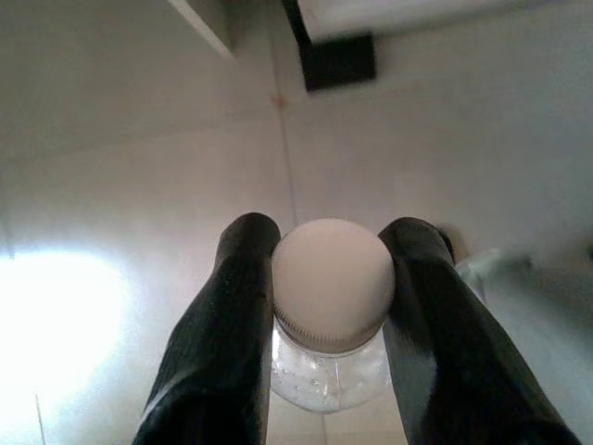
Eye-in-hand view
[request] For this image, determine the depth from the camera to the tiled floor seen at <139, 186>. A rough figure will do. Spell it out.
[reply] Six hundred eighty-nine millimetres.
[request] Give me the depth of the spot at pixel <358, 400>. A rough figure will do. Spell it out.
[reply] One hundred twelve millimetres.
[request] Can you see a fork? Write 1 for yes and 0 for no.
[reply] 0
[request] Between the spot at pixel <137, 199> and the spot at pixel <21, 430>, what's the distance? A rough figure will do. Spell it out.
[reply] Five hundred forty-nine millimetres.
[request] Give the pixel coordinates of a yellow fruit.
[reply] No yellow fruit in this image.
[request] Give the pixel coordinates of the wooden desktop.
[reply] Wooden desktop not visible.
